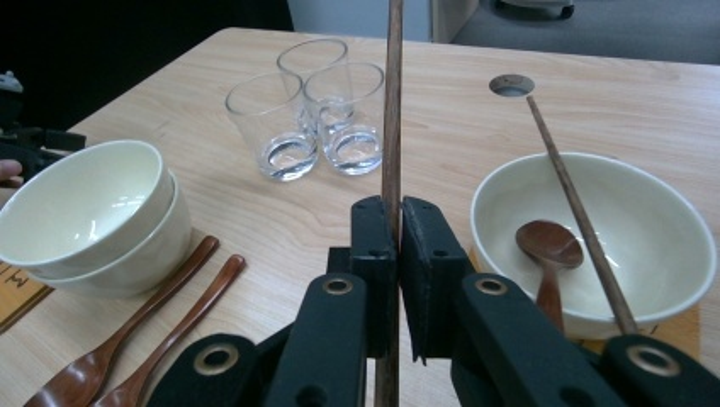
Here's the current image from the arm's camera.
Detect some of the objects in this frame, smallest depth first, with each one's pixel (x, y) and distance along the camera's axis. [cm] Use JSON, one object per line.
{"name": "white bowl", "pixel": [661, 253], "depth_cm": 21.5}
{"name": "wooden coaster", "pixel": [681, 331], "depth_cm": 22.2}
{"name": "brown wooden spoon", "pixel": [551, 245], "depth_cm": 24.8}
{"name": "brown wooden spoon", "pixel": [80, 382], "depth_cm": 25.2}
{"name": "white bowl", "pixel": [141, 268], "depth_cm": 27.0}
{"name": "white bowl", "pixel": [89, 209], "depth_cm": 31.2}
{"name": "clear drinking glass", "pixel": [345, 102], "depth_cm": 37.4}
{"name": "clear drinking glass", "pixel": [267, 109], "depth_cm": 38.2}
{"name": "clear drinking glass", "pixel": [306, 58], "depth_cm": 39.2}

